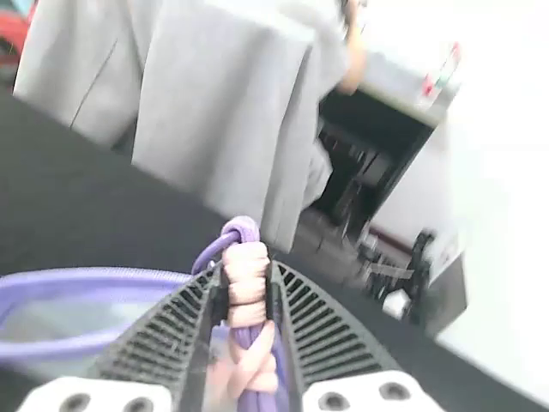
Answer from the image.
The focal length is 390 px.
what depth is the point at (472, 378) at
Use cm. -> around 49.0 centimeters
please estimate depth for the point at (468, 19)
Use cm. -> around 147.4 centimeters
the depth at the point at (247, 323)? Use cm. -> around 12.8 centimeters
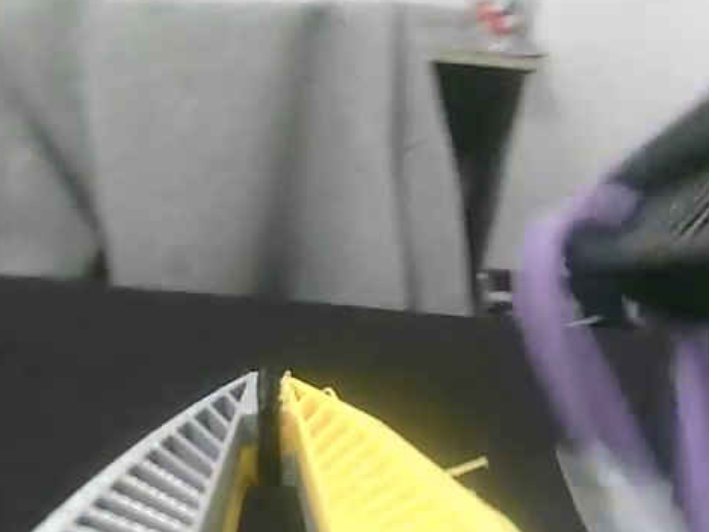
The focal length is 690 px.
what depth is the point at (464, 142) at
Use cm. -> around 168.9 centimeters
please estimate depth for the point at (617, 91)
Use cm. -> around 158.2 centimeters
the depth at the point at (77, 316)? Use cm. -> around 50.1 centimeters
